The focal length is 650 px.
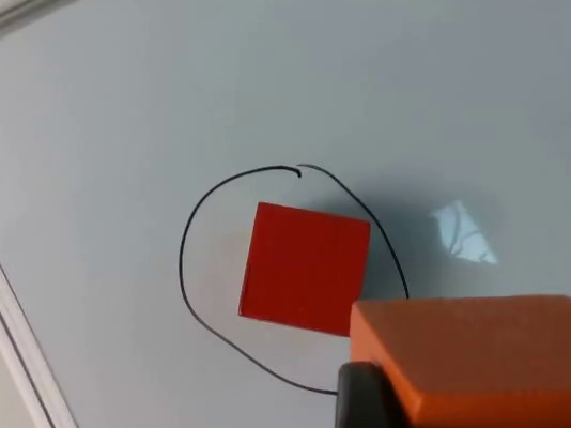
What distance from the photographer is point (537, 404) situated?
95 millimetres

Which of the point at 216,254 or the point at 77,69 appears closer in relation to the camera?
the point at 216,254

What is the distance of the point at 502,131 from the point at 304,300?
0.151 metres

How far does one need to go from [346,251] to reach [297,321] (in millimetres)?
35

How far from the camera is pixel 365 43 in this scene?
0.356 metres

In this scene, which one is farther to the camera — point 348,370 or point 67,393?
point 67,393

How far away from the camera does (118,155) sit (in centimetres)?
34.0

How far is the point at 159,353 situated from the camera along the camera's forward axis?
0.317m

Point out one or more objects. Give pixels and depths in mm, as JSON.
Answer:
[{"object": "red cube", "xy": [306, 266], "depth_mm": 270}, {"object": "held orange cube", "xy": [488, 372], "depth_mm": 101}]

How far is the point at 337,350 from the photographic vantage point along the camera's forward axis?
0.317 metres

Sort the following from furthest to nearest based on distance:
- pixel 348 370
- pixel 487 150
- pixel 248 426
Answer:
pixel 487 150 > pixel 248 426 > pixel 348 370

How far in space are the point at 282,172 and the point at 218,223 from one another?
0.042m

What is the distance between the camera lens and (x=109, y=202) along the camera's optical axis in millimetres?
334

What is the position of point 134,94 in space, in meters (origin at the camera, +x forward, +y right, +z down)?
(0.349, -0.080, -0.063)

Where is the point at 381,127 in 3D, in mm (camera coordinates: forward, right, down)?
(344, 50, -45)

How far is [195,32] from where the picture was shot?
1.174ft

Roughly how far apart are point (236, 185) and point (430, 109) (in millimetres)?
109

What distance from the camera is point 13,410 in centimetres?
31.5
